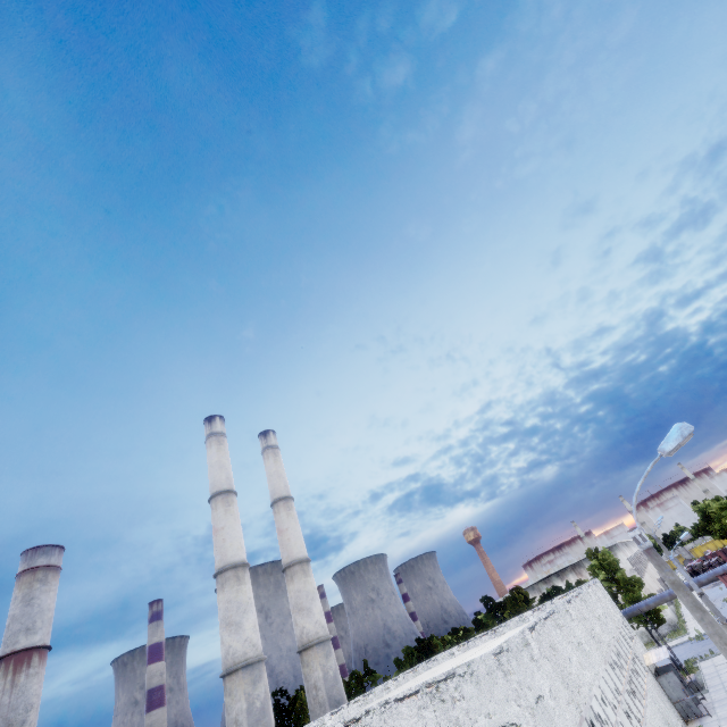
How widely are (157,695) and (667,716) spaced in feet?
298

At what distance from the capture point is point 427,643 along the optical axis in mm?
45344

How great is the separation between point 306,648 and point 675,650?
37.0 metres

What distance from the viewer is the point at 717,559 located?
194ft

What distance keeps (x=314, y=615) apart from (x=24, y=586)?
176 ft

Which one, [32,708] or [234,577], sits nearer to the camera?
[234,577]

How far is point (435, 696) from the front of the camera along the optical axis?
11.3 meters

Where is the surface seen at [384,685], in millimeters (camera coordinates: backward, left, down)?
(-29984, -1733, 26564)

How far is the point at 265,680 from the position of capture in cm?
2395

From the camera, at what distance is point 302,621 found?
29812mm

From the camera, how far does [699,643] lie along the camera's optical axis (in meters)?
34.9

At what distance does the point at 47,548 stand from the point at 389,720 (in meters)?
71.6

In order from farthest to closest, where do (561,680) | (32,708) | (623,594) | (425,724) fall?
(32,708), (623,594), (561,680), (425,724)

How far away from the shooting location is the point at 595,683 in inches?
613

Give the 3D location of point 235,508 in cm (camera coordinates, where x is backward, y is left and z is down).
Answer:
(-3127, 1099, 1246)

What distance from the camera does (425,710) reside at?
448 inches

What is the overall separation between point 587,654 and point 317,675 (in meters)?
20.2

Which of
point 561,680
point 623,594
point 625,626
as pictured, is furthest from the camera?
point 623,594

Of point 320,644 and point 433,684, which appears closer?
point 433,684

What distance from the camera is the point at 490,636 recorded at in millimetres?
32969

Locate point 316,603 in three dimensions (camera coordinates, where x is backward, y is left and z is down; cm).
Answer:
(-3095, 401, 2046)

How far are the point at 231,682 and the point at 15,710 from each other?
1888 inches

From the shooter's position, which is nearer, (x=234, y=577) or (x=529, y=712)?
(x=529, y=712)
